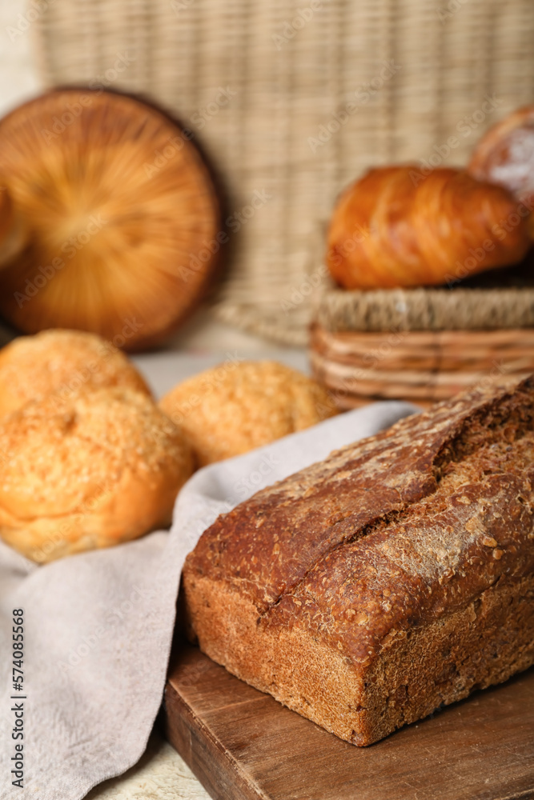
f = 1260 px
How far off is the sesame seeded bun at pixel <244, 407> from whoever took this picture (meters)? That's 0.774 m.
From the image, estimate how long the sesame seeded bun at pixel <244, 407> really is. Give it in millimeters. I'd say 98 mm.
